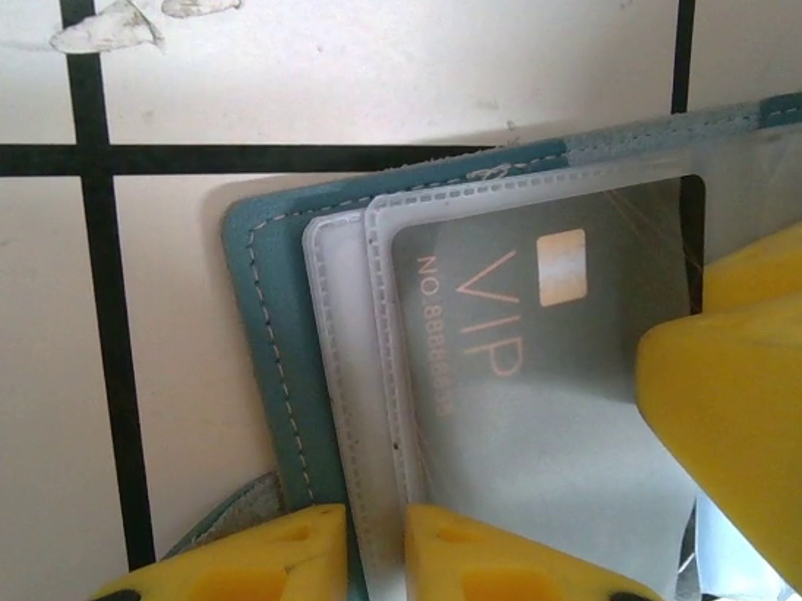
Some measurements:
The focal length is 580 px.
The dark grey VIP card: left or right of the hand?
=> right
in my own camera frame should I move up or down so I'm pointing straight at the dark grey VIP card
=> up
